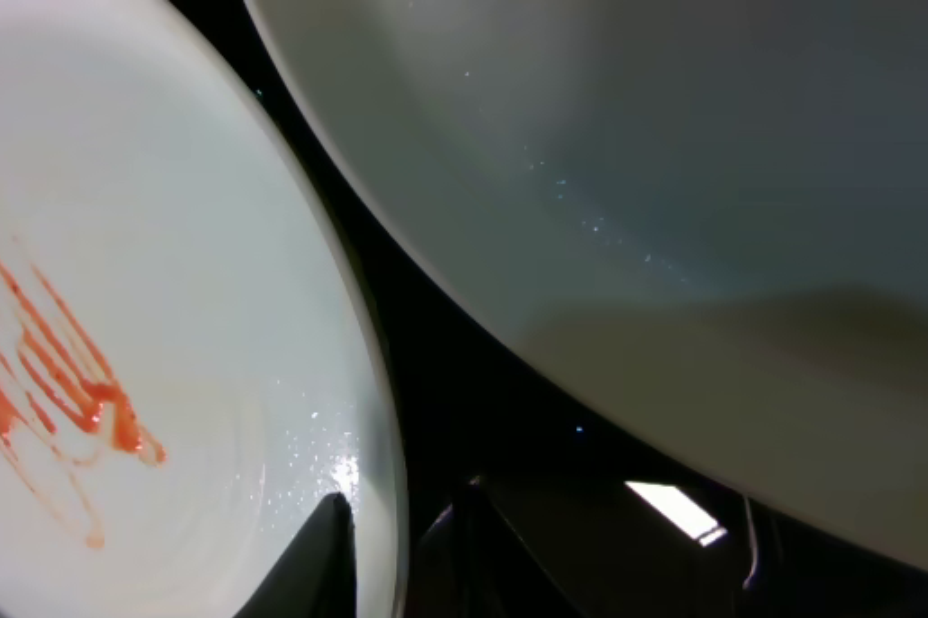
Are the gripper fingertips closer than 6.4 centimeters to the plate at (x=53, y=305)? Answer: No
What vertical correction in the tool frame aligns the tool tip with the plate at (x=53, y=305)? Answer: 2.4 centimeters up
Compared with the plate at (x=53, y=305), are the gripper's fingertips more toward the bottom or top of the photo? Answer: Bottom
